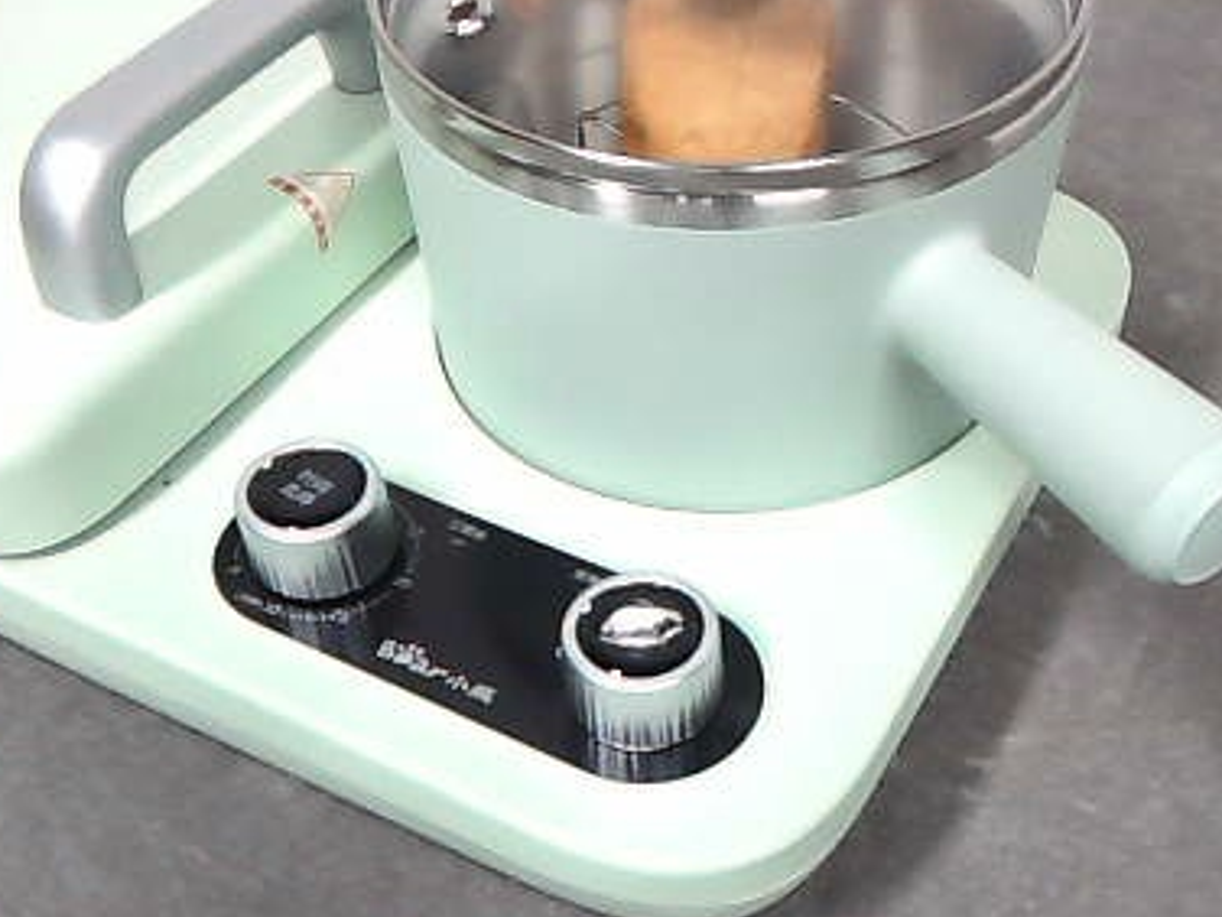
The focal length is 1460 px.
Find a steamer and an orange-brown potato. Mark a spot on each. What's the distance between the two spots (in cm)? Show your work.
Steamer: pixel (726, 310), depth ≈ 30.2 cm
Orange-brown potato: pixel (732, 63), depth ≈ 32.1 cm
Difference in the image plane ≈ 5.8 cm
Depth difference = 32.1 - 30.2 = 1.9 cm
Distance = √(difference in the image plane² + depth difference²) = √(5.8² + 1.9²) = 6.1 cm
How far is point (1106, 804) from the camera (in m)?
0.360
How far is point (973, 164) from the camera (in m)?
0.294
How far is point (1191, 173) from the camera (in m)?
0.526
